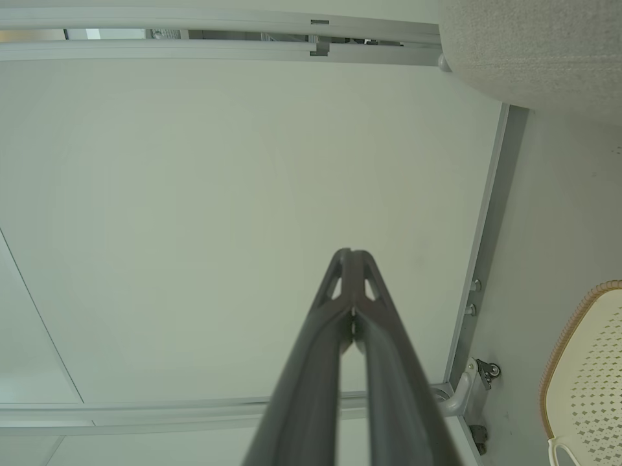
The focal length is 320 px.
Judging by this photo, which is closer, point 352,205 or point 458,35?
point 458,35

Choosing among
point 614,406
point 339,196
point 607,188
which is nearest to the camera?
point 614,406

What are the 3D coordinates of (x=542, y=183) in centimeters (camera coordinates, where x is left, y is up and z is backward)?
(-49.8, 10.7, -63.0)

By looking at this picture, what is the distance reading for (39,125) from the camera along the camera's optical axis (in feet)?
2.306

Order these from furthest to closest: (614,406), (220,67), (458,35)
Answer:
1. (220,67)
2. (614,406)
3. (458,35)

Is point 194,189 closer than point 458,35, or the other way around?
point 458,35

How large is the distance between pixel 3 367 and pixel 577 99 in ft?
4.798

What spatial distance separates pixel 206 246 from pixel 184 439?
0.599 metres

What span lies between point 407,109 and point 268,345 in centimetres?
74.7

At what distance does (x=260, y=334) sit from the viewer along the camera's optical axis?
939mm

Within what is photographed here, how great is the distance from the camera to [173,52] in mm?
639

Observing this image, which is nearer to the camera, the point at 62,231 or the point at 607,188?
the point at 607,188

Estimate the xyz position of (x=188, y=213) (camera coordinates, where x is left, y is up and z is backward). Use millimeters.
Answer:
(288, 45, -783)

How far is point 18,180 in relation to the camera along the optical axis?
75.7 centimetres

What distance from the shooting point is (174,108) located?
0.684 m

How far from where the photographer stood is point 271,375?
1005mm

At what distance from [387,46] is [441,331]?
77.5 cm

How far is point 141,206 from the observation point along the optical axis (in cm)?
77.5

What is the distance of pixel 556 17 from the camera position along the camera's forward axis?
17.8 centimetres

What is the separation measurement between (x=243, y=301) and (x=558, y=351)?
0.719 metres

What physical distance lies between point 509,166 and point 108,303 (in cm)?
110.4

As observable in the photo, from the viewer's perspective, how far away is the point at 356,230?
0.788m

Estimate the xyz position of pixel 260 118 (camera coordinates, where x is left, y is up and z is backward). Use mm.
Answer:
(105, 244, -687)
